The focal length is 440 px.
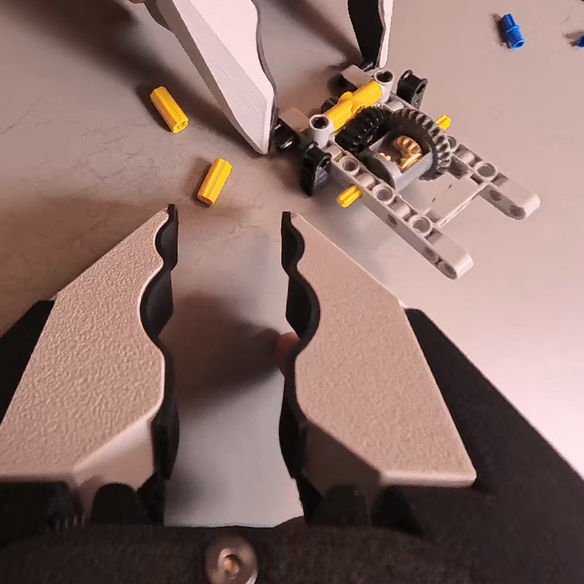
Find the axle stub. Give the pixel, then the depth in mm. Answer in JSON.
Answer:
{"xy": [349, 196], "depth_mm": 157}

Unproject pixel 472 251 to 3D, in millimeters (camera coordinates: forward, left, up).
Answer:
(185, -70, 17)

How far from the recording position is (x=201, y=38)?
4.79 inches

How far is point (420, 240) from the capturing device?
14.9cm

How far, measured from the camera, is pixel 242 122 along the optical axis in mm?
149

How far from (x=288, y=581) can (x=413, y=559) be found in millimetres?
15

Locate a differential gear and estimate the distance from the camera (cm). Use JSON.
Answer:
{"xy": [406, 153], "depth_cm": 15.6}

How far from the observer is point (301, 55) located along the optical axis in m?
0.177

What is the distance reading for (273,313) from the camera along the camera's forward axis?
162 millimetres

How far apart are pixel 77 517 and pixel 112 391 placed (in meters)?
0.018

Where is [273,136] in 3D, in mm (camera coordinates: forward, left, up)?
(169, 8, 61)

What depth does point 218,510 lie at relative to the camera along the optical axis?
0.492ft

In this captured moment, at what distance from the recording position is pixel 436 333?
0.092 meters

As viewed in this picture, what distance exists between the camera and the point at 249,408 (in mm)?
156

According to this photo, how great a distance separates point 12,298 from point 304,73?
0.462 ft

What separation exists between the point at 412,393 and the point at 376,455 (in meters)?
0.014
